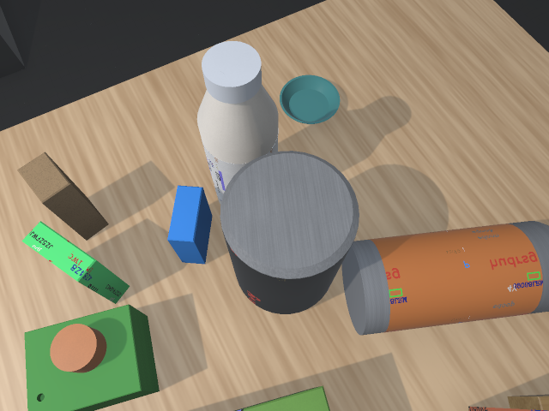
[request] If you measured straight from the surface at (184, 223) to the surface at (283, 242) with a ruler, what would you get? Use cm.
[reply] 9.1 centimeters.
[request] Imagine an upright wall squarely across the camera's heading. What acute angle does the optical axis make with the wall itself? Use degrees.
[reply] 24 degrees.
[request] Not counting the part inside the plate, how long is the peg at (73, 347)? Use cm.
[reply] 1.6 centimeters.
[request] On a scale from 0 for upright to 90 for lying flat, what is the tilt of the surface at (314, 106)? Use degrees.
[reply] 90 degrees.
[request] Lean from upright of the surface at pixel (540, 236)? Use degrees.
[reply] 67 degrees.
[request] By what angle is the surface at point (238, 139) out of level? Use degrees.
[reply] 69 degrees.
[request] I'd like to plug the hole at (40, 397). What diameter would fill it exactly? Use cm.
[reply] 0.4 centimeters.
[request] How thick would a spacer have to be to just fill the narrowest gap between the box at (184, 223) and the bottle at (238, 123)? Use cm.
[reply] 1.1 centimeters.
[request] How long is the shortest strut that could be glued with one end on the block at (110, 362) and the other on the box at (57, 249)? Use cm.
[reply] 1.5 centimeters.
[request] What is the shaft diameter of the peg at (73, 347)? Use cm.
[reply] 2.6 centimeters.
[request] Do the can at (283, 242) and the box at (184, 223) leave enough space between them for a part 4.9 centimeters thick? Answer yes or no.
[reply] No.
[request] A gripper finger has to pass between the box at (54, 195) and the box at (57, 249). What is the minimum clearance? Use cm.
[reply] 1.0 centimeters.
